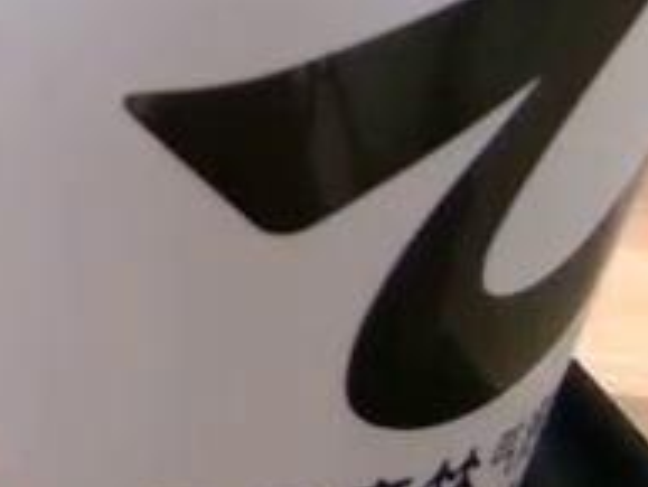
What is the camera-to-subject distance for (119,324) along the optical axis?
2.55 inches

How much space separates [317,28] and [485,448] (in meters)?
0.037

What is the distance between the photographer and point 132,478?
70mm

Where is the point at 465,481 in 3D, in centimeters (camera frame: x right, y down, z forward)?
(1.0, 1.7, 8.2)

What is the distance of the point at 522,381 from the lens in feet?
0.262

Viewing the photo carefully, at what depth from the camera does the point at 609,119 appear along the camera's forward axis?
0.070 metres

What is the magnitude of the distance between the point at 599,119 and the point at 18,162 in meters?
0.034

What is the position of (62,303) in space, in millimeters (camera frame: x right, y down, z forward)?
(-16, 4, 64)

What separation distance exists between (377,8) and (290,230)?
0.013m

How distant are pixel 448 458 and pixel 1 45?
0.139 feet

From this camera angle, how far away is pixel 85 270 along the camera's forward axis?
0.207 feet

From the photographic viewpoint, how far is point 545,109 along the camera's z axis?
2.61 inches

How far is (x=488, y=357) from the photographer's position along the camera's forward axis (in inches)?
2.98

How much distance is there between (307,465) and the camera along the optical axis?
73mm

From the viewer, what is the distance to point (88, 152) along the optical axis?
5.9 centimetres

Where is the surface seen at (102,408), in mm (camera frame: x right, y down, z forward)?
(-14, 10, 68)

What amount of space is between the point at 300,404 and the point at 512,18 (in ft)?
0.085
